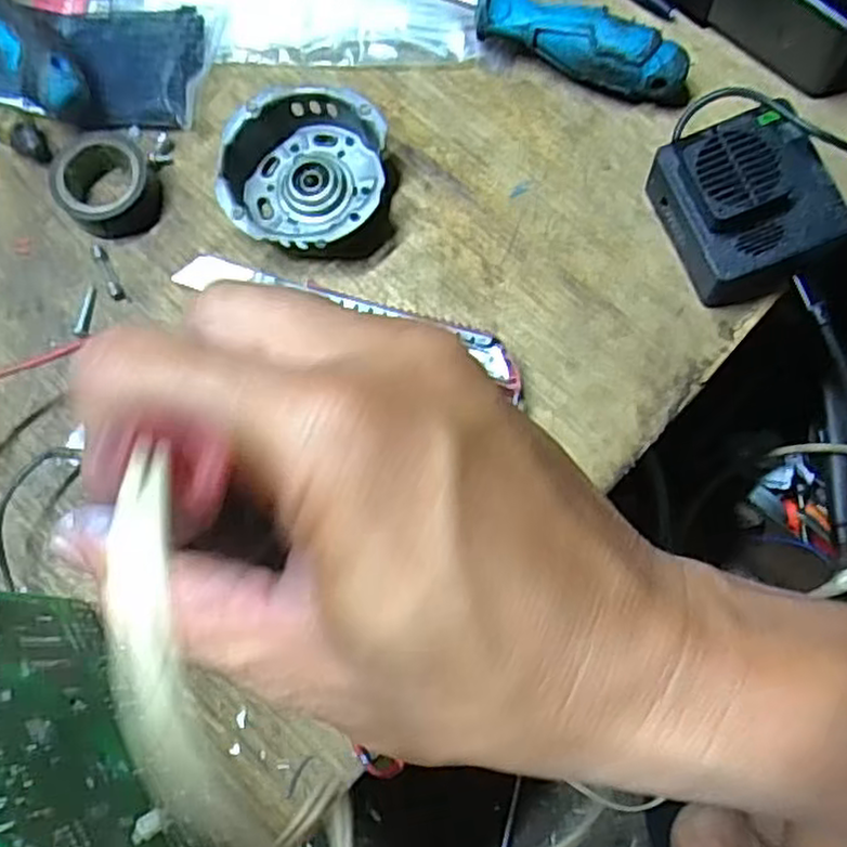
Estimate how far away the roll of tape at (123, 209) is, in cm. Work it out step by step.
Edge pixels: (49, 184), (162, 184)
True span ~ 5.9 cm
Span in the image = 162 - 49 = 113 px
Focal length ~ 760 px
Distance = focal length * true span / span in the image = 760 * 5.9 / 113 = 39.7 cm
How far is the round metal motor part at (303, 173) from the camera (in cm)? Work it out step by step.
Edge pixels: (216, 177), (391, 177)
True span ~ 8.9 cm
Span in the image = 391 - 216 = 175 px
Distance = focal length * true span / span in the image = 760 * 8.9 / 175 = 38.7 cm
